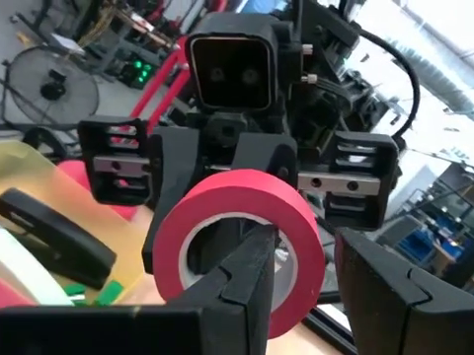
the black stapler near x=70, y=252 is the destination; in depth from the camera, the red tape roll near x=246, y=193 goes farther
The gripper is, relative to the black stapler in this image, on the right.
Looking at the image, the red tape roll is positioned relative to the black stapler in this vertical direction: up.
The horizontal direction the red tape roll must move in the image to reach the black stapler is left.
